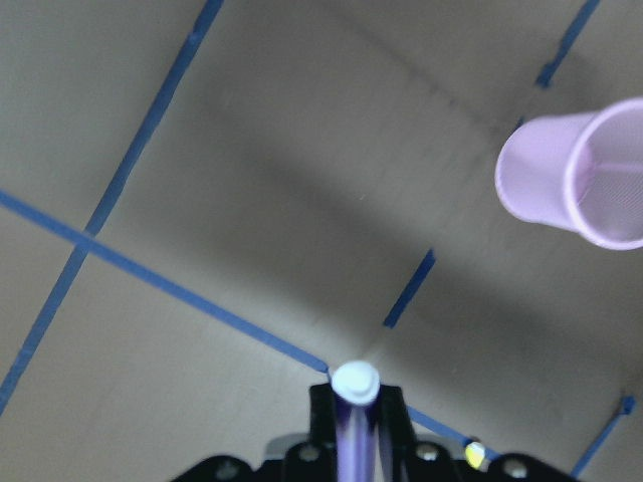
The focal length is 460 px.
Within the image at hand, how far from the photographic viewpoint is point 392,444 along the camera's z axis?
4.81 inches

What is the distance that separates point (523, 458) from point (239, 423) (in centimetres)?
32.3

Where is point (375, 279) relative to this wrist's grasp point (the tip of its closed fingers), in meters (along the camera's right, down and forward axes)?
(0.029, -0.027, 0.219)

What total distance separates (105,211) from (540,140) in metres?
0.318

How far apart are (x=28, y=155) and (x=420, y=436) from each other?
0.387m

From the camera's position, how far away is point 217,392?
1.253 ft

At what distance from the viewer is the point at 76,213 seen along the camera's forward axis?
1.129 feet

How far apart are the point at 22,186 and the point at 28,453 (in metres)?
0.216

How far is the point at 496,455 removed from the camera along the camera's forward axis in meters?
0.422

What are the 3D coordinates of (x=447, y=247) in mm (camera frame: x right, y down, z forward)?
(100, 6, 381)

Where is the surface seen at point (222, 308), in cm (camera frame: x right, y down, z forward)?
(-8.2, 5.4, 37.0)

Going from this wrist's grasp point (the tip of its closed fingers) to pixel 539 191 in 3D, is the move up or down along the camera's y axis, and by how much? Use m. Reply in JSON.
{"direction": "up", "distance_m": 0.092}

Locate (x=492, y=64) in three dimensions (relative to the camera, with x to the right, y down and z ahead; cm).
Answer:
(12.9, -13.6, 35.8)

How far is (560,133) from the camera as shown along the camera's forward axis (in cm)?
30.3

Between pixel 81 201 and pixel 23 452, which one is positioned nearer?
pixel 81 201

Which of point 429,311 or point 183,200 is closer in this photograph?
point 183,200

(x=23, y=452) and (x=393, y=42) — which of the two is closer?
(x=393, y=42)

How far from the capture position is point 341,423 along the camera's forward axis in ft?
0.489

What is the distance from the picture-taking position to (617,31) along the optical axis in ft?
1.194

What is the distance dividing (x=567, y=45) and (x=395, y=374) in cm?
29.8

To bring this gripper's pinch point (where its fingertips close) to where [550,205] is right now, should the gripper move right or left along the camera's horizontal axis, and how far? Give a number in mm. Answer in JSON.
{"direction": "right", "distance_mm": 136}

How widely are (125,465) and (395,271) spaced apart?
276mm

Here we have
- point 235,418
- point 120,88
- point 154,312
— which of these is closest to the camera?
point 120,88

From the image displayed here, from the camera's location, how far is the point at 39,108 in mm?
328

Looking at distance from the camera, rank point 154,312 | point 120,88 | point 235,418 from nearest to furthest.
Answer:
point 120,88 < point 154,312 < point 235,418

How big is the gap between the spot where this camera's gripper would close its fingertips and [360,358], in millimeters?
234

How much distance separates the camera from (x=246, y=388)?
384mm
